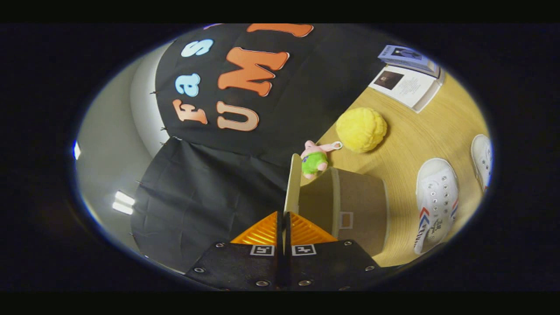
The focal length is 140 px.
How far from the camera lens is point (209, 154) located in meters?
1.063

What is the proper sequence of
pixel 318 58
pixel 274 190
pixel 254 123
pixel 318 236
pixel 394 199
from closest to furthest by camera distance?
pixel 318 236, pixel 394 199, pixel 318 58, pixel 254 123, pixel 274 190

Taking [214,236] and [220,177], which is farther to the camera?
[220,177]

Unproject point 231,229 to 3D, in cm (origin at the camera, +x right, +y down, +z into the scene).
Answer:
(-37.4, 53.9, 86.8)

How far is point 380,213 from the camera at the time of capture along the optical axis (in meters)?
0.216

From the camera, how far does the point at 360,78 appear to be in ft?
1.673

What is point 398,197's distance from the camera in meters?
0.217

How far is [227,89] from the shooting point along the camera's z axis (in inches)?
26.10

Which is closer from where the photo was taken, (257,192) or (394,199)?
(394,199)

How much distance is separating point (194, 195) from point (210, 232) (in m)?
0.327

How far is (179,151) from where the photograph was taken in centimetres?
97.5

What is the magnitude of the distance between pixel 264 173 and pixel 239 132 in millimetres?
441

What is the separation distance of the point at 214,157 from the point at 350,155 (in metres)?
1.003

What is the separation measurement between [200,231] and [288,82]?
1.191m

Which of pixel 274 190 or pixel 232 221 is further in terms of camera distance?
pixel 274 190

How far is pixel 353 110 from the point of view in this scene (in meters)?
0.352

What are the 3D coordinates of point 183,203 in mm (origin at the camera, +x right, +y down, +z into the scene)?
(-729, 335, 810)

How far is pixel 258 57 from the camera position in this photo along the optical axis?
49.9 cm

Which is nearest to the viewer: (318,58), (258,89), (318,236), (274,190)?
(318,236)

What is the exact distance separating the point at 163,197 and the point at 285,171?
1.040m

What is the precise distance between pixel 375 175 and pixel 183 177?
116.6 centimetres

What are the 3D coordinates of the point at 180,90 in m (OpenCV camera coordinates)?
(-0.675, -0.541, 0.625)

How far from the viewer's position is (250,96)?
0.708 metres
